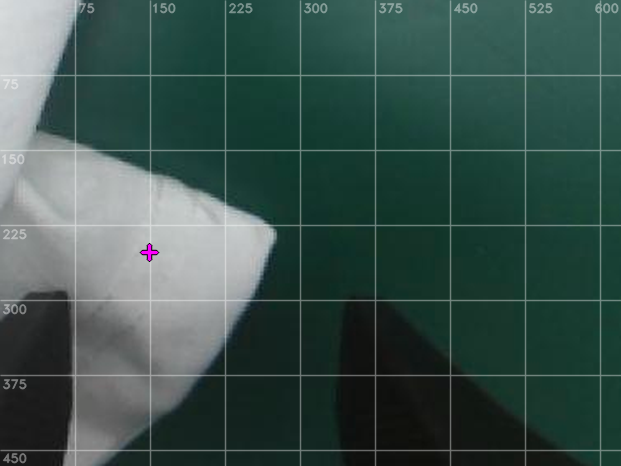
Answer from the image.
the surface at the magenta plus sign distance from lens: 5 inches
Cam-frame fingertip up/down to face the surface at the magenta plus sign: Up
